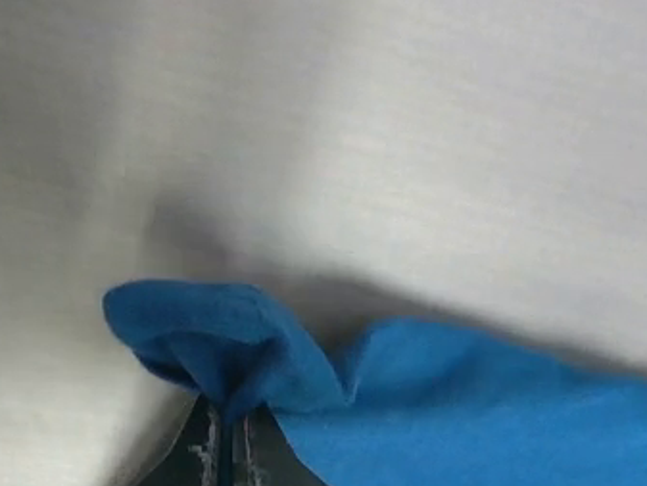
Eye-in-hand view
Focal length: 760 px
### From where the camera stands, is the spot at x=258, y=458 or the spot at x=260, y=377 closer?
the spot at x=258, y=458

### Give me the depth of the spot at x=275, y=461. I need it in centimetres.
about 10.4cm

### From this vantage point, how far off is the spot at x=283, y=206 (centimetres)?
about 15.9cm

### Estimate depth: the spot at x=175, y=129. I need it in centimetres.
about 14.8cm

